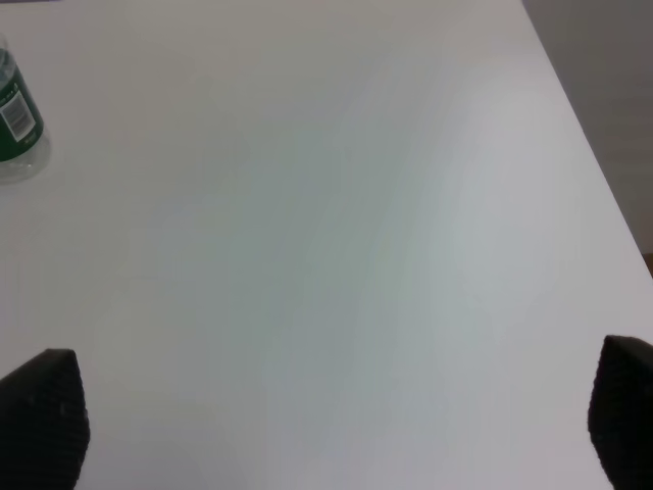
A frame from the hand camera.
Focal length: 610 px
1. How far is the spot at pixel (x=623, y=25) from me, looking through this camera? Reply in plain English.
Seen from the camera, the spot at pixel (x=623, y=25) lies at a depth of 82.2 cm.
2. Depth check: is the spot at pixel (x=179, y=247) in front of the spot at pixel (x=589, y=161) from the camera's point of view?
Yes.
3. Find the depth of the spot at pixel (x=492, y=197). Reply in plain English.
Measured from the camera, the spot at pixel (x=492, y=197) is 45.4 cm away.
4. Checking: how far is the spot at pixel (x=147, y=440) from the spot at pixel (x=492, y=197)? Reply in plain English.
The segment joining the spot at pixel (x=147, y=440) and the spot at pixel (x=492, y=197) has a length of 28.7 cm.
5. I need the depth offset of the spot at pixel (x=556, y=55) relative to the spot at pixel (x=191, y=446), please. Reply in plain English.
Relative to the spot at pixel (x=191, y=446), the spot at pixel (x=556, y=55) is further back by 50.7 cm.
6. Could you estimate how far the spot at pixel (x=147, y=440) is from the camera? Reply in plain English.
From the viewpoint of this photo, the spot at pixel (x=147, y=440) is 33.7 cm away.
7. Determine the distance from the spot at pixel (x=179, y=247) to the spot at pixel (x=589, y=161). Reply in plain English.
The spot at pixel (x=589, y=161) lies at a distance from the spot at pixel (x=179, y=247) of about 31.6 cm.
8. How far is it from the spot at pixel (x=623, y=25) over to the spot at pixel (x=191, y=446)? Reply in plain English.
The estimated distance from the spot at pixel (x=191, y=446) to the spot at pixel (x=623, y=25) is 78.7 cm.
